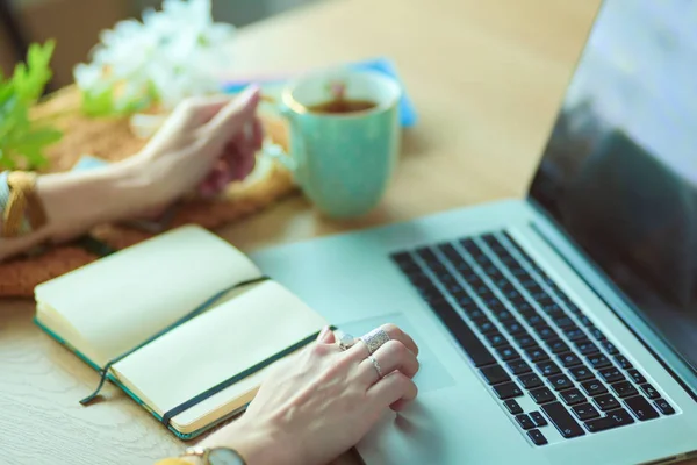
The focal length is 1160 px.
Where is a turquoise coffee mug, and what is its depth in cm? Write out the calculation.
Position in the image: (343, 140)
Opposite edges: (342, 69), (344, 217)
Size in the image = sqrt((344 - 342)**2 + (217 - 69)**2) = 148 px
Real size ~ 11.6 cm
Depth = focal length * real size / size in the image = 1160 * 11.6 / 148 = 90.9 cm
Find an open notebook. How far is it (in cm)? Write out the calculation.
Position in the image: (188, 344)
Opposite edges: (37, 302), (311, 340)
Size in the image = sqrt((311 - 37)**2 + (340 - 302)**2) = 277 px
Real size ~ 18.7 cm
Depth = focal length * real size / size in the image = 1160 * 18.7 / 277 = 78.3 cm
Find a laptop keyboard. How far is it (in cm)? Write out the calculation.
Position in the image: (529, 338)
Opposite edges: (419, 248), (633, 422)
Size in the image = sqrt((633 - 419)**2 + (422 - 248)**2) = 276 px
Real size ~ 18.6 cm
Depth = focal length * real size / size in the image = 1160 * 18.6 / 276 = 78.2 cm
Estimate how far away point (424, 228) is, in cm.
91.6
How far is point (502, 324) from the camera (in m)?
0.798
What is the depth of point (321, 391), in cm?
71.9
